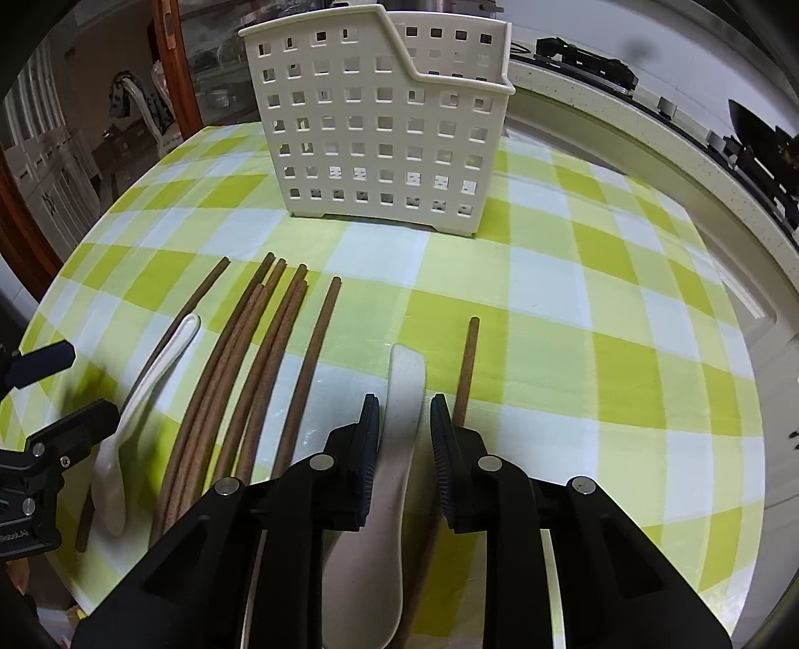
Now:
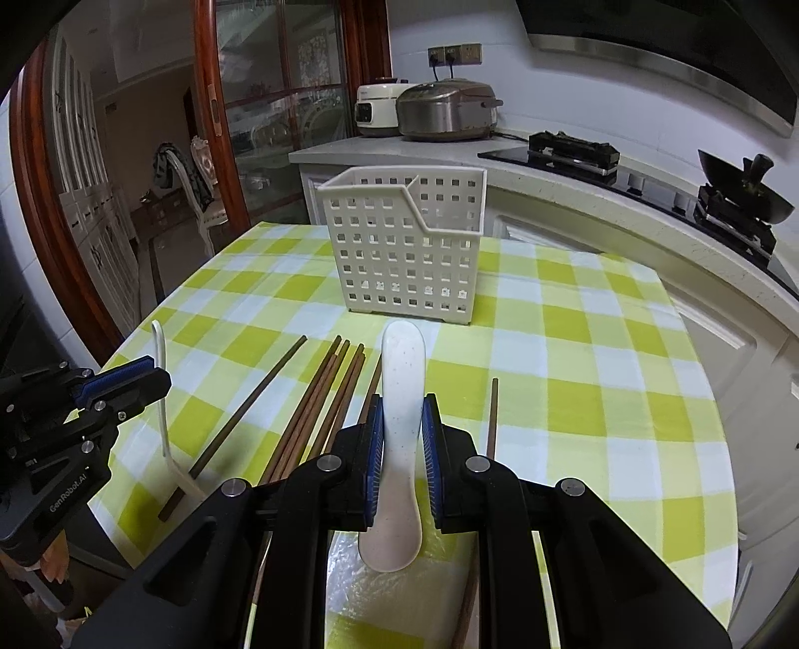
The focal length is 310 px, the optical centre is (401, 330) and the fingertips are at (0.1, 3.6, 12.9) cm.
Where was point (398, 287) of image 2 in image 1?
[364, 175]
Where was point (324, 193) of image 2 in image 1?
[248, 37]
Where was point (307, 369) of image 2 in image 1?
[221, 309]
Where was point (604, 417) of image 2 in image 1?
[663, 399]
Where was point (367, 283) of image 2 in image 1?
[315, 170]
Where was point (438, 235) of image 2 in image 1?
[435, 86]
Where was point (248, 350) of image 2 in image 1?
[154, 284]
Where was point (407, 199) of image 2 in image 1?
[384, 25]
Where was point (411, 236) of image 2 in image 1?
[389, 87]
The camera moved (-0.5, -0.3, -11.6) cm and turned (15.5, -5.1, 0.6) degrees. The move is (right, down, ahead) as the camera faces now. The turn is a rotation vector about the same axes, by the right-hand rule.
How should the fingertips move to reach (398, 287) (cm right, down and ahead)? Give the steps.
In image 1: (364, 175)
Lens distortion: too large to triangulate
Estimated depth: about 31.6 cm
Right of the camera = (x - centre x) * depth / focal length = (398 - 401) * 31.6 / 310 = -0.3 cm
Down from the camera = (y - centre y) * depth / focal length = (287 - 330) * 31.6 / 310 = -4.4 cm
From the fingertips = (right, down, depth) - fingertips = (-0.3, -4.4, 31.6) - (0.1, 3.6, 12.9) = (-0.4, -8.0, 18.7) cm
If I closed now, would that point be between the fingertips? no
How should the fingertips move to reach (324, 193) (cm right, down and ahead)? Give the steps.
In image 1: (248, 37)
Lens distortion: too large to triangulate
Estimated depth: about 25.8 cm
Right of the camera: about -7.1 cm
Down from the camera: about -12.6 cm
From the fingertips = (right, down, depth) - fingertips = (-7.1, -12.6, 25.8) - (0.1, 3.6, 12.9) = (-7.2, -16.2, 12.9) cm
If I closed now, would that point be between the fingertips? no
